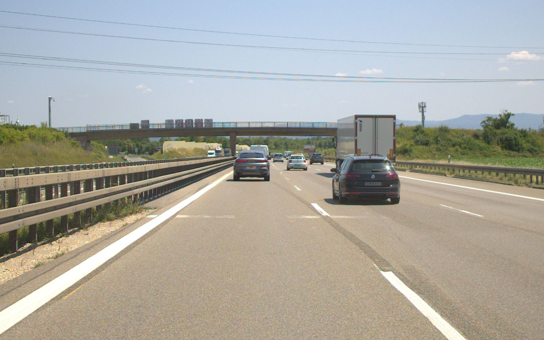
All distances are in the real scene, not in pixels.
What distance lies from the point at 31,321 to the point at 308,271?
465 centimetres

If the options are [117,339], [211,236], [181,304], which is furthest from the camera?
[211,236]

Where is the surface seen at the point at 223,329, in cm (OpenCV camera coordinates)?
(-41, 134, 895)

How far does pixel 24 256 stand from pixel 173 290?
4.68m

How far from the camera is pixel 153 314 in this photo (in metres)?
9.75

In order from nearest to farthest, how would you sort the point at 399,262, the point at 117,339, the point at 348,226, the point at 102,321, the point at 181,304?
1. the point at 117,339
2. the point at 102,321
3. the point at 181,304
4. the point at 399,262
5. the point at 348,226

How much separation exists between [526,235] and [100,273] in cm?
894

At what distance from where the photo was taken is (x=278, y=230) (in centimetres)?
1984

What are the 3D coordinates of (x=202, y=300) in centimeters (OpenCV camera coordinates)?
(-70, 131, 1070)

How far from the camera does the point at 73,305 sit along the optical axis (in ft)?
33.8

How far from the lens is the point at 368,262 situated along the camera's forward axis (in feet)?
47.0

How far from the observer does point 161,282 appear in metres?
12.2

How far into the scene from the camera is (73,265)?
1384 centimetres

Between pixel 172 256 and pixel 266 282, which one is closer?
pixel 266 282

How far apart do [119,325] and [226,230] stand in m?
10.6

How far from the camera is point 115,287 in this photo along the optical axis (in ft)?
38.3

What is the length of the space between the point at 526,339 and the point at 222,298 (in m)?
3.40

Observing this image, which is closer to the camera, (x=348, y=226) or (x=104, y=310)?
(x=104, y=310)

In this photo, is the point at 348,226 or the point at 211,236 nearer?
the point at 211,236

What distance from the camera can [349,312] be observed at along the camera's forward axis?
32.6 ft

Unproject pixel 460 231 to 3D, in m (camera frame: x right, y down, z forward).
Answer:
(3.57, 1.16, 19.96)

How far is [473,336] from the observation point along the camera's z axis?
8.72 m

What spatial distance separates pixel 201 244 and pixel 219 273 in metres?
4.07
